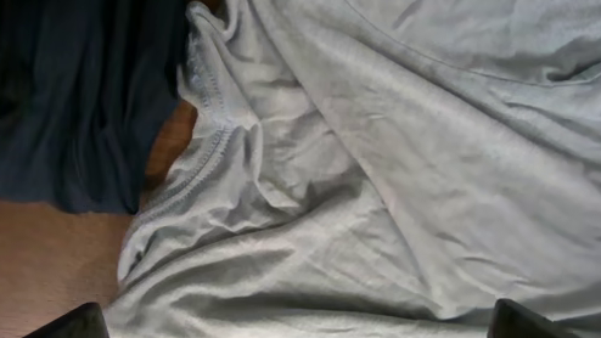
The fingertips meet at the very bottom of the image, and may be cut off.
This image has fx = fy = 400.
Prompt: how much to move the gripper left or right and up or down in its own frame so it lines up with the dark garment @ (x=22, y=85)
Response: 125 mm left; 34 mm up

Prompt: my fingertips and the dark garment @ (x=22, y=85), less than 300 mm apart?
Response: yep

